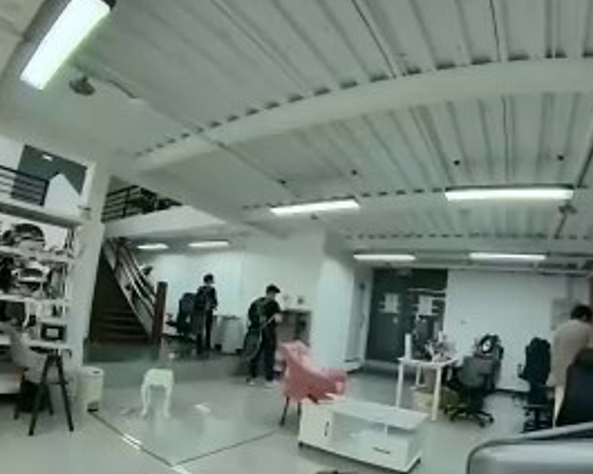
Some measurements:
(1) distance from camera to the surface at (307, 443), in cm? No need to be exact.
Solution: 247 cm
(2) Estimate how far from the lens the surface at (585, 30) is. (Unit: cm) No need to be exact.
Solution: 146 cm
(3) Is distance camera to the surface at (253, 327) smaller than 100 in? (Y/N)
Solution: N
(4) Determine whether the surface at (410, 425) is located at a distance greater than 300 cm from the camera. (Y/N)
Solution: N
